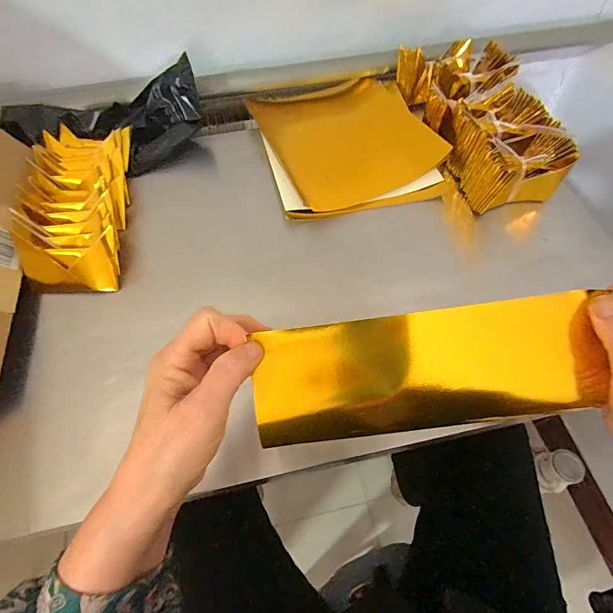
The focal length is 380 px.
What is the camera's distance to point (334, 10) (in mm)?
572

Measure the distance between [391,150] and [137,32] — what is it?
442 mm

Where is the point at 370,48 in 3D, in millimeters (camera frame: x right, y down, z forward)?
(104, -421, 624)

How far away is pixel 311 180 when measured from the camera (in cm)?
48.0

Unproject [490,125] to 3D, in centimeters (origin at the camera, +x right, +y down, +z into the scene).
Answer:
(23.3, -22.9, 48.4)

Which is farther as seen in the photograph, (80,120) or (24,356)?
(80,120)

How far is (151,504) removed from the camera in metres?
0.218

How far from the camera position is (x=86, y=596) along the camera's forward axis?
0.214 m

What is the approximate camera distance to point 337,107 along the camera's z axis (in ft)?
1.889

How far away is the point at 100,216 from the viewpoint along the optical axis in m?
0.451

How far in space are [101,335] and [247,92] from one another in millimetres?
435

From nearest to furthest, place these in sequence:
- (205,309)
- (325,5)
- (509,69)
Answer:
(205,309)
(509,69)
(325,5)

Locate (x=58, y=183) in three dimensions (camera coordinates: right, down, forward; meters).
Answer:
(-0.317, -0.157, 0.489)

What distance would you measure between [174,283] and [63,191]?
19.0 centimetres

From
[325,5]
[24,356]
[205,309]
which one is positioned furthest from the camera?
[325,5]

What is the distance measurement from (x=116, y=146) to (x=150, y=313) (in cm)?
25.3

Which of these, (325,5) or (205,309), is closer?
(205,309)

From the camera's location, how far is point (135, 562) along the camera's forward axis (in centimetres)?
22.5

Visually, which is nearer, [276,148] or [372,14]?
[276,148]

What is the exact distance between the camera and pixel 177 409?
221 millimetres

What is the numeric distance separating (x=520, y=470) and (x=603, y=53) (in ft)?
2.357

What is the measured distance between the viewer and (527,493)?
494 millimetres

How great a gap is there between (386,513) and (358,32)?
41.30 inches
